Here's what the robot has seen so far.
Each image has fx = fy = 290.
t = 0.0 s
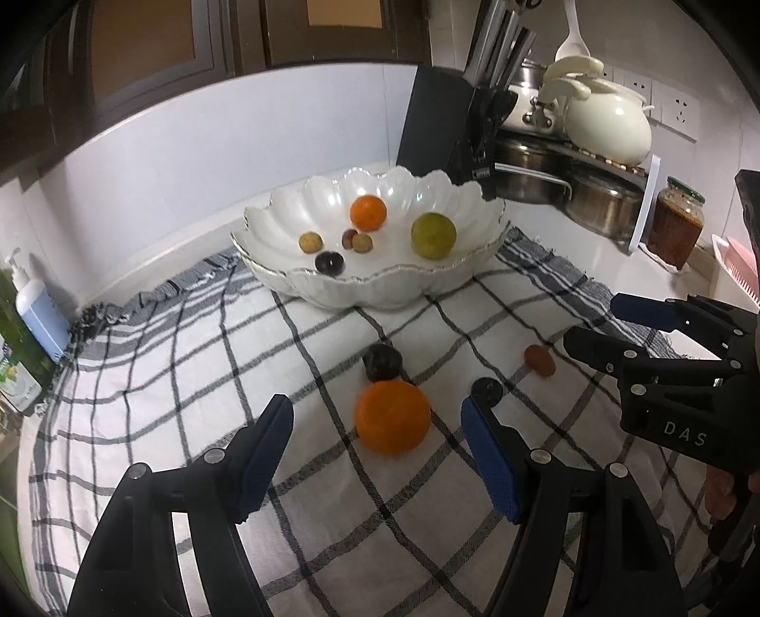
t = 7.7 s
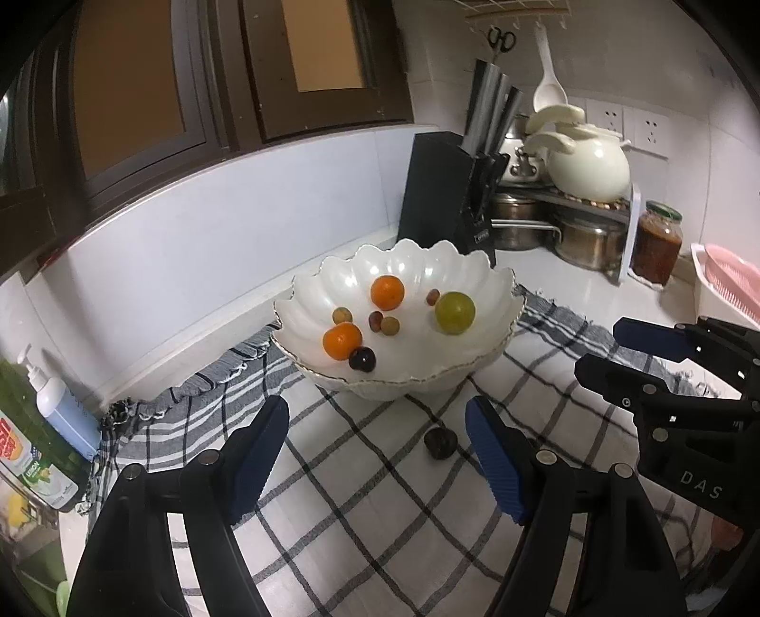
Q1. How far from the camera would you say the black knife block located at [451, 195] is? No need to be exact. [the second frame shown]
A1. ~15 inches

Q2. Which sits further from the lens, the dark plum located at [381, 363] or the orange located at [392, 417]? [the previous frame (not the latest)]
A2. The dark plum

